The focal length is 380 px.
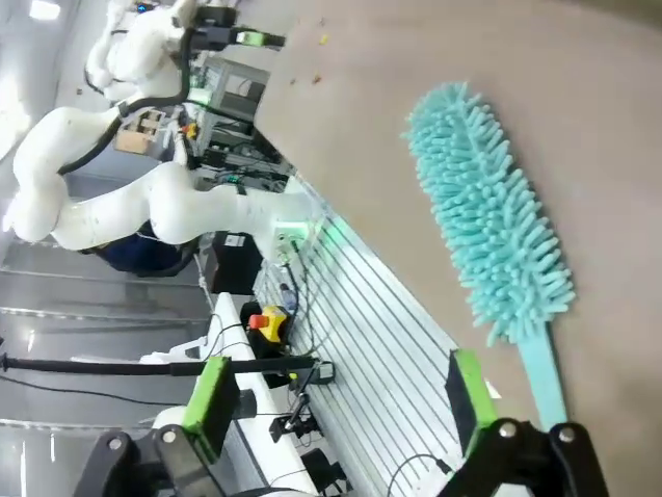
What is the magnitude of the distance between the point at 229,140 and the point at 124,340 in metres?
2.608

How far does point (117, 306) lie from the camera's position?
375.0 centimetres

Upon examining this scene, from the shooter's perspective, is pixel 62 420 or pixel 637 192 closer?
pixel 637 192

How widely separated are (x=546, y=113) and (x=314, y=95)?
1.672 feet

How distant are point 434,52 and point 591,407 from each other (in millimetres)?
476

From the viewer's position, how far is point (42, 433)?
206.2cm

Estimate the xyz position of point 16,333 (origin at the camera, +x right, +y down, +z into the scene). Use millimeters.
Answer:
(-3173, 835, 2772)

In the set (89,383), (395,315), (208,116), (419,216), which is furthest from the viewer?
(89,383)

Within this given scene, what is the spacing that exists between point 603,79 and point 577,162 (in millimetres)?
93

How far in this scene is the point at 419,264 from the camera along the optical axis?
46.8cm

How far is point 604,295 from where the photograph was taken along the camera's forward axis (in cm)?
27.3

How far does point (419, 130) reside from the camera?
43.9 centimetres

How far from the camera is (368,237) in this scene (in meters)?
0.556

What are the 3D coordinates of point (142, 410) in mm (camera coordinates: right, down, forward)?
(-1648, 1406, 2802)

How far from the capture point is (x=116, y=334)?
3.546 meters

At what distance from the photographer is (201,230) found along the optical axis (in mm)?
809

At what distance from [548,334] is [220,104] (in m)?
2.139

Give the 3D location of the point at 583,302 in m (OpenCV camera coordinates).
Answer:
(0.232, 0.048, 0.290)

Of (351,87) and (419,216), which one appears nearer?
(419,216)

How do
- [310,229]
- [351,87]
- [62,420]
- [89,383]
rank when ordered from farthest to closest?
[89,383] > [62,420] > [310,229] > [351,87]

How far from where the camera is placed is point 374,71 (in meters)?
0.576

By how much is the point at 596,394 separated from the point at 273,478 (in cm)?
77.8

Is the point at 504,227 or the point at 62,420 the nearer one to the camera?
the point at 504,227
